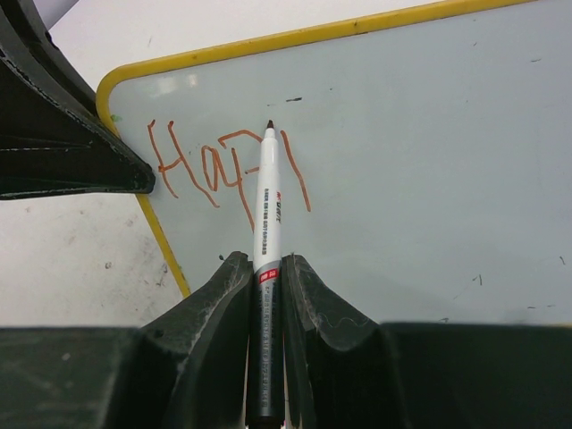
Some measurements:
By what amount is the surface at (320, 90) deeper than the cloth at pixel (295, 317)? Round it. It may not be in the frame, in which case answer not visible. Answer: not visible
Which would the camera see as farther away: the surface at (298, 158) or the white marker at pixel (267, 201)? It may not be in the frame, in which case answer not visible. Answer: The surface at (298, 158).
